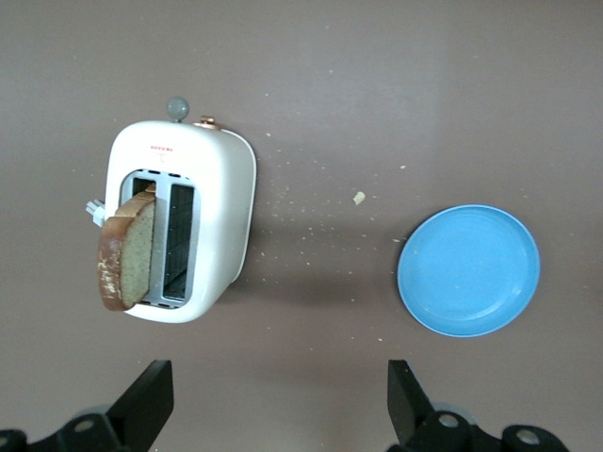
est. distance the point at <437, 313> to the point at <377, 145> (mm)	266
the point at <486, 279> range from camera (mm)	536
viewer distance to the point at <437, 313> (mm)	549
the point at <377, 145> distance from lens (mm)	514
Euclidean distance the point at <187, 18> to the point at <344, 376> (mm)	578
